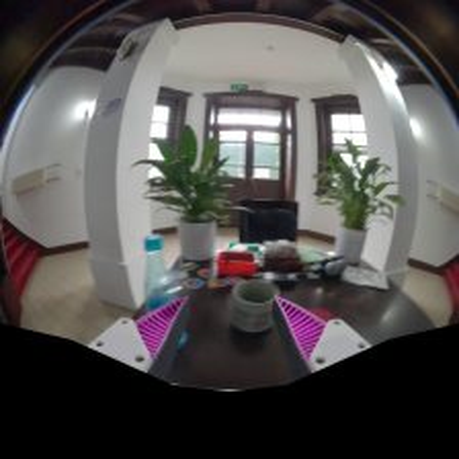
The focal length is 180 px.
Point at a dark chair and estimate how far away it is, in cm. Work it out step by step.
Location: (265, 220)
Edge pixels: (238, 221), (296, 221)
Span in pixels = 296 - 238 = 58 px
Actual span ~ 41.9 cm
Distance from the camera = focal length * actual span / span in pixels = 180 * 41.9 / 58 = 130.0 cm
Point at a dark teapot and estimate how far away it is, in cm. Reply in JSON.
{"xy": [283, 255], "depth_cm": 64.8}
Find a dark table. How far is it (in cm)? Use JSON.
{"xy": [216, 353], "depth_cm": 28.8}
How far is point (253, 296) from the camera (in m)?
0.389
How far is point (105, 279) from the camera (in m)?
1.249
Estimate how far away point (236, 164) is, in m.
3.636
